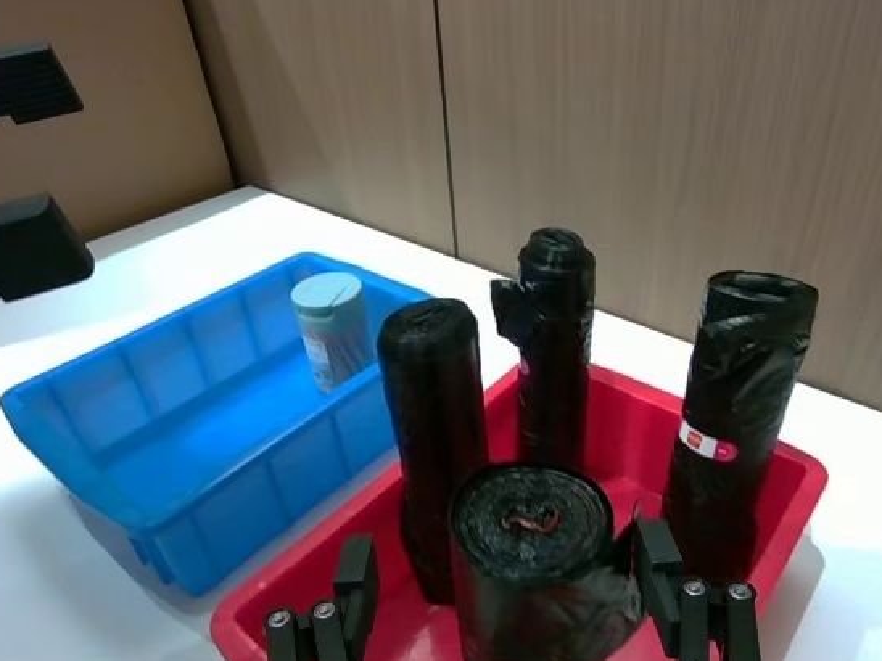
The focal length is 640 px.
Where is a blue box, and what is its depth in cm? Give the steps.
Location: (126, 426)
Edges: (89, 505), (386, 276)
Size in pixels = √((386 − 89)² + (505 − 276)²) = 375 px
True size ≈ 24.4 cm
Depth = focal length × true size / size in pixels = 640 × 24.4 / 375 = 41.6 cm
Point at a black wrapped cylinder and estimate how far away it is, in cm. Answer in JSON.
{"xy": [535, 578], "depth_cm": 15.9}
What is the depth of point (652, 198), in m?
0.482
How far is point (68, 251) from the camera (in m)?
0.132
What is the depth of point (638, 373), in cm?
49.2
